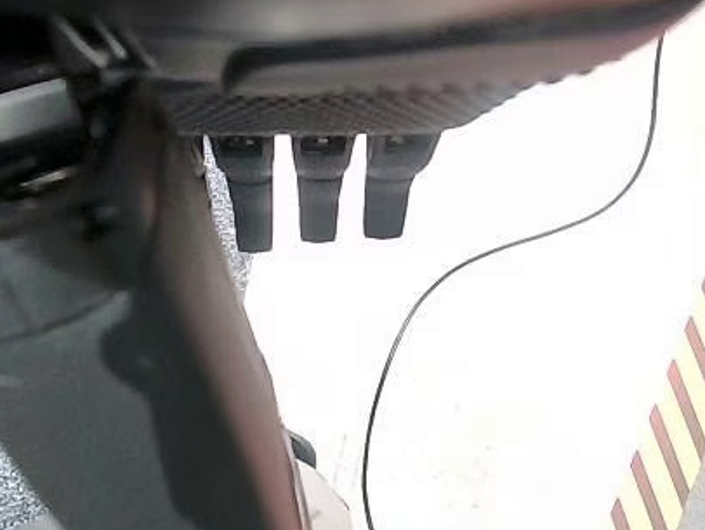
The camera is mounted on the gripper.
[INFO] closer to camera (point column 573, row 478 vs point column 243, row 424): Point column 243, row 424.
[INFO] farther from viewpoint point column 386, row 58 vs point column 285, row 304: Point column 285, row 304.
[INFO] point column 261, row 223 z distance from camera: 14.8 cm.
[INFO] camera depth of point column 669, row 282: 75.8 cm.
